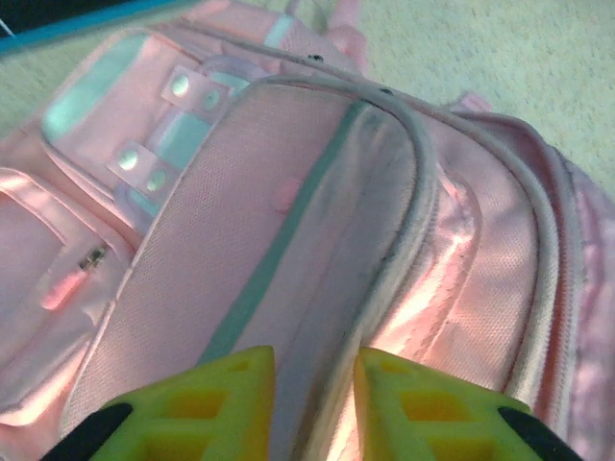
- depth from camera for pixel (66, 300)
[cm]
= 23.1
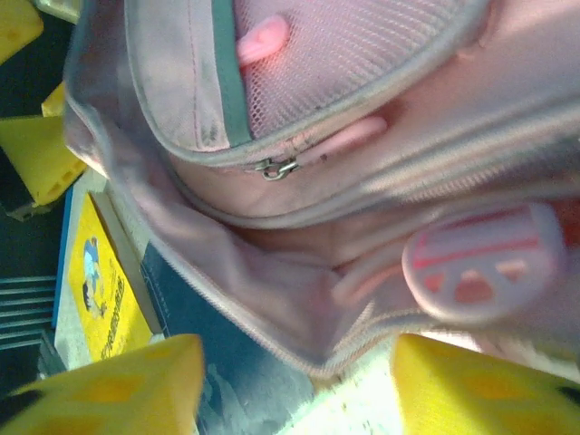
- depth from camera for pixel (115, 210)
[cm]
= 39.5
